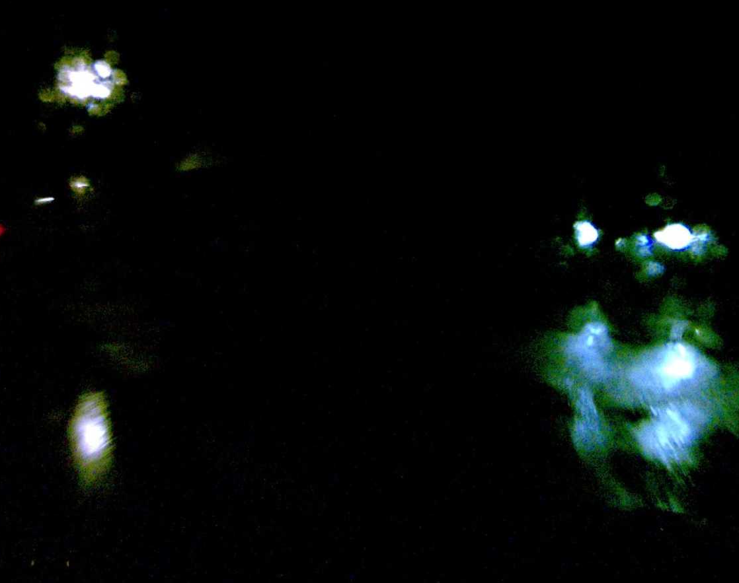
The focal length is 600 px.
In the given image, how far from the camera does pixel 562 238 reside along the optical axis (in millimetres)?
19858

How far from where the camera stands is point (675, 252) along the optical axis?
9.84m

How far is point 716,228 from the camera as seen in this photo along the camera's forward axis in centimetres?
1027

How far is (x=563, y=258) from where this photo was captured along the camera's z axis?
15055 millimetres

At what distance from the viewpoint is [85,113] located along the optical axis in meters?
50.0

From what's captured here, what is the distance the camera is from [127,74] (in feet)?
153

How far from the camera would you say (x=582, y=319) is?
27.6ft

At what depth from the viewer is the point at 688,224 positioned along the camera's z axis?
1024 cm
